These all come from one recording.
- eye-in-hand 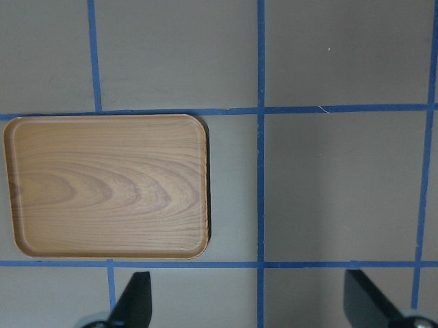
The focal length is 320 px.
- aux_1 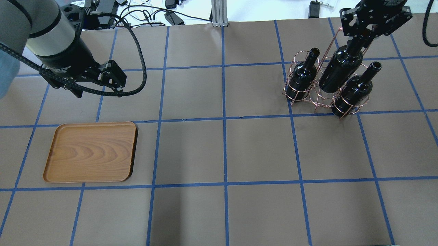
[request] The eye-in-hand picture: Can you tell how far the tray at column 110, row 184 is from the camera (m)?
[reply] 0.491
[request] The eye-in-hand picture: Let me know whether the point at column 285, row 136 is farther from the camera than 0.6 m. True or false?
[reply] False.
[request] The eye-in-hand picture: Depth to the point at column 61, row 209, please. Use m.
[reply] 0.500
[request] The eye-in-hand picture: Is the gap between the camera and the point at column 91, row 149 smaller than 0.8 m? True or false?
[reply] True.
